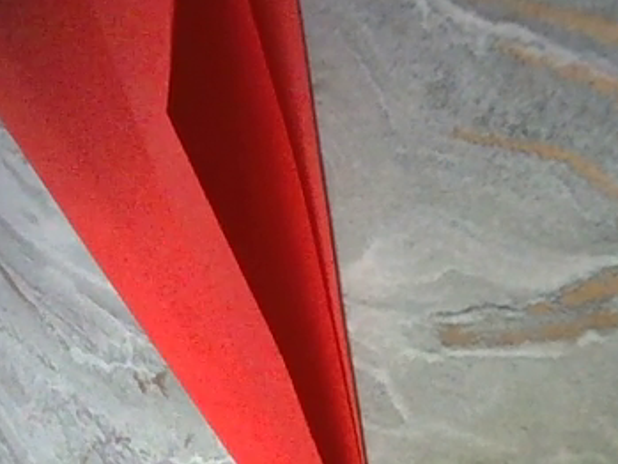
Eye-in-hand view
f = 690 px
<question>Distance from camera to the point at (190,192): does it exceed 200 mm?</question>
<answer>no</answer>
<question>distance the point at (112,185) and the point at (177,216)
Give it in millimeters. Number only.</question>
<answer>19</answer>
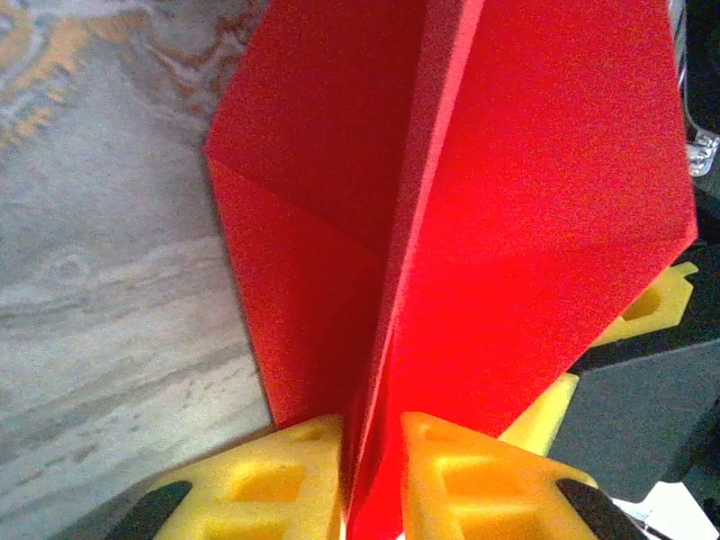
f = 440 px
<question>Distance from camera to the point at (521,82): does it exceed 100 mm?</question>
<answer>no</answer>
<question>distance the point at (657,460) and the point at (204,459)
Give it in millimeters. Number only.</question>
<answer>103</answer>
